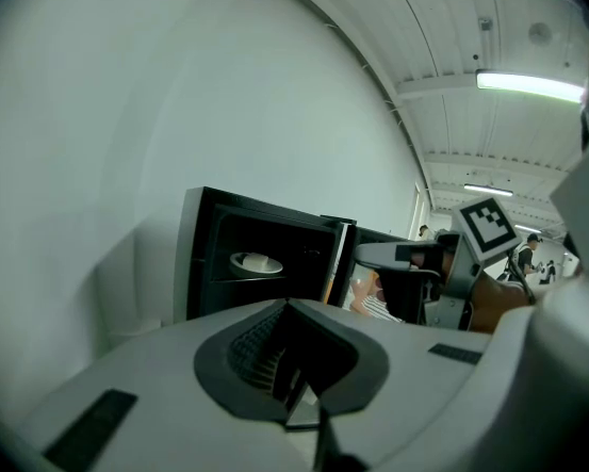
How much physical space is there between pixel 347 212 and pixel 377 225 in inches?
29.02

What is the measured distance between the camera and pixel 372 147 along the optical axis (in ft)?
4.914

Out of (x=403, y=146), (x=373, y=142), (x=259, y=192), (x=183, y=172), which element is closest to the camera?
(x=183, y=172)

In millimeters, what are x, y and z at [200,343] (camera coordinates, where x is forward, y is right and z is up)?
(57, -39, -47)

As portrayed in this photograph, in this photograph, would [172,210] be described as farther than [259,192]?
No

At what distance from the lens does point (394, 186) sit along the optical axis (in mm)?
2042

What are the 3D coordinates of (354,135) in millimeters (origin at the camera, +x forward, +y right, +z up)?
(1259, 553, 902)

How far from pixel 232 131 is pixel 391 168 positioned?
2076 mm

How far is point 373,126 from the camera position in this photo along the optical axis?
1.453 metres

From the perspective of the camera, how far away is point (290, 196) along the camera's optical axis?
95.0 cm

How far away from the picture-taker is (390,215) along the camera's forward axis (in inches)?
82.63

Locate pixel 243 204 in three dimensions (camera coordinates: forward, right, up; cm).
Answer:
(27.1, -9.0, 5.6)

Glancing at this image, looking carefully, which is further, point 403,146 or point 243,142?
point 403,146

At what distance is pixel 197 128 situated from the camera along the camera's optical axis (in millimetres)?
534

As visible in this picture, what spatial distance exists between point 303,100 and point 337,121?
374 mm

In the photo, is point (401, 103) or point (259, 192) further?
point (401, 103)

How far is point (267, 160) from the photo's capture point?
2.619ft

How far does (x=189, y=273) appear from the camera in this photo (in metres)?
0.235

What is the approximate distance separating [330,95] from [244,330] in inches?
59.09

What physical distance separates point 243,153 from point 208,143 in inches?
6.93

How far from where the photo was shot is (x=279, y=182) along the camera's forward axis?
0.879 m

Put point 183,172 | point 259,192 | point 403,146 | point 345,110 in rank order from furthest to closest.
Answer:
1. point 403,146
2. point 345,110
3. point 259,192
4. point 183,172
